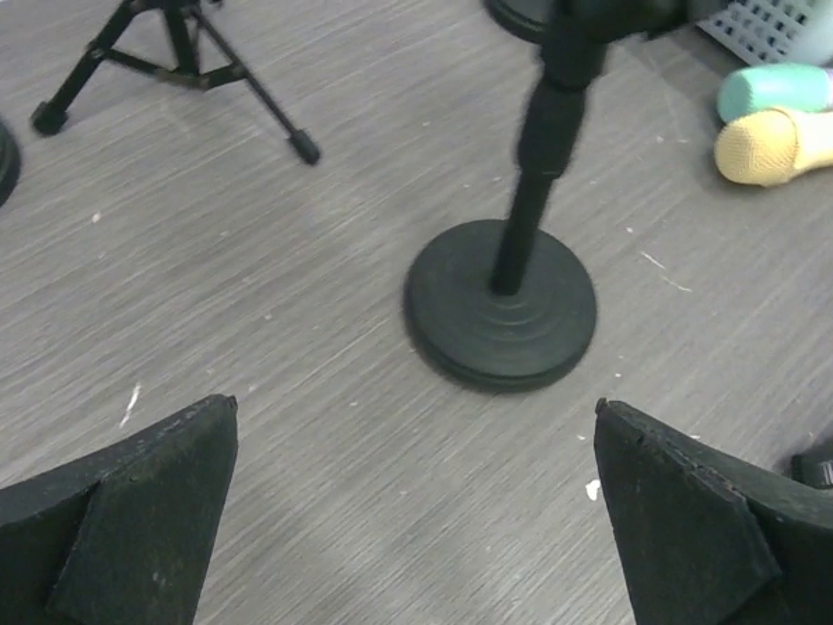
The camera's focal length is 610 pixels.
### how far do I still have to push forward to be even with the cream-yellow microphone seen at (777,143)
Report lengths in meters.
0.25 meters

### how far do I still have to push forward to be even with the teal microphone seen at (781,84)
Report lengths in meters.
0.30 meters

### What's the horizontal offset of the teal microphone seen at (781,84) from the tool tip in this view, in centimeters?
Right: 24 centimeters

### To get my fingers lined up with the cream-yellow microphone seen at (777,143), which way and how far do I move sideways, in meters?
Right: 0.22 meters

